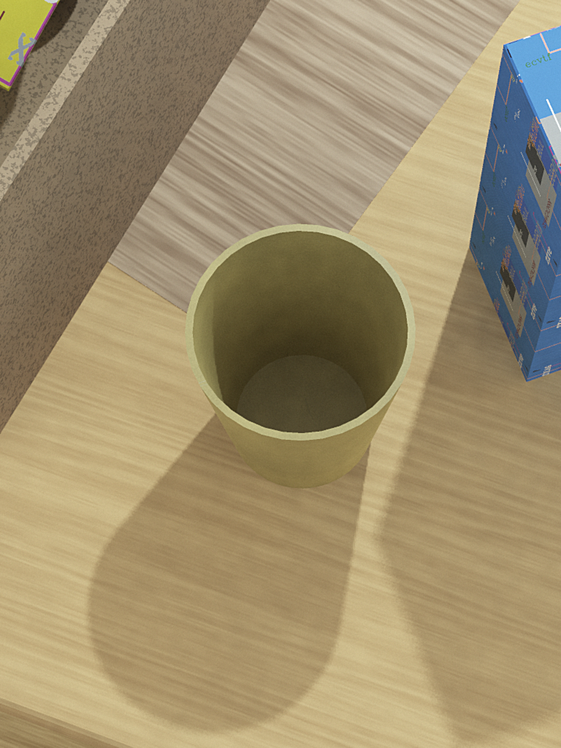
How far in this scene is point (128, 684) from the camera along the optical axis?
37.38 inches

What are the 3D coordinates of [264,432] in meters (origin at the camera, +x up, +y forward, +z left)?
(-0.023, 0.865, 0.006)

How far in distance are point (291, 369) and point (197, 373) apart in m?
0.123

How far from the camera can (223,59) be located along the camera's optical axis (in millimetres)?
1029

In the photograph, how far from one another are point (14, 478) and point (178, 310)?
4.18 inches

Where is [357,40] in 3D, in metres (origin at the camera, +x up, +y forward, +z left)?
(0.157, 1.047, -0.036)

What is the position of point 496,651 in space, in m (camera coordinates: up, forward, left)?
(-0.119, 0.952, -0.092)

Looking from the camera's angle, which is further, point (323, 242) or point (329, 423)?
point (329, 423)

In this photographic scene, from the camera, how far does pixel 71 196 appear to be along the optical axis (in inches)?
36.05

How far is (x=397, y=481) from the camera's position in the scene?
977 mm

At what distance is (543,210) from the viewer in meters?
0.851

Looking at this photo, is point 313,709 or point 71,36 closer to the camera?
point 313,709

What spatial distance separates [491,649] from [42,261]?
25.2 centimetres

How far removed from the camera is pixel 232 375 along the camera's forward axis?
0.964 metres

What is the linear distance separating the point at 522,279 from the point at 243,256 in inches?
4.72

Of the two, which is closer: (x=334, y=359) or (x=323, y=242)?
(x=323, y=242)

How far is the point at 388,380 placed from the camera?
92.3 cm

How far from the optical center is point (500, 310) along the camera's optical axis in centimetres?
99.3

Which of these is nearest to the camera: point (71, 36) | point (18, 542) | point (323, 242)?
point (323, 242)

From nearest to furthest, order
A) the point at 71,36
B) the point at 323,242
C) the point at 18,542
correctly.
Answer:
the point at 323,242
the point at 18,542
the point at 71,36

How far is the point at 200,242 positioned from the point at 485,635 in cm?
22.0

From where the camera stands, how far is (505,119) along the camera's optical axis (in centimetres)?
86.2
